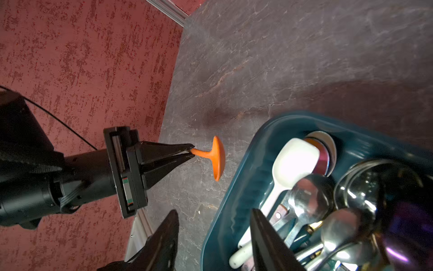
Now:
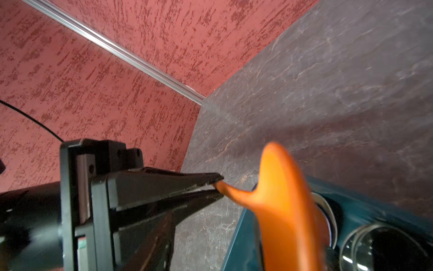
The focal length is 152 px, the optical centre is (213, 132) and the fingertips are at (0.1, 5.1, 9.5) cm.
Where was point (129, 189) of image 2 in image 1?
[146, 153]
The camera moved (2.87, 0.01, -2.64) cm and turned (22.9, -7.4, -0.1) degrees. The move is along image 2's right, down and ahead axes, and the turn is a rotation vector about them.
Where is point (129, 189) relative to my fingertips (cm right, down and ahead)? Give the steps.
Same point in image 1: (146, 153)
Lens distortion: small
Without the rotation = (146, 153) rotated by (-22.9, 7.4, 0.1) degrees = (161, 219)
Disparity in x = 161 - 129 = 32 px
Pixels from centre = 161 - 213 = -52 px
Depth = (focal length * move right - pixels from centre * move ahead) / disparity = (152 * 2.87 - (-52) * (-2.64)) / 32 = (436.24 - 137.28) / 32 = 298.96 / 32 = 9.3 cm
Right of the camera ~ -5.2 cm
Down from the camera ~ 3.2 cm
From the fingertips = (right, down, depth) - fingertips = (-5.2, 3.2, 9.3) - (0.1, 5.1, 9.5) = (-5.3, -1.9, -0.2) cm
Between the fingers? no
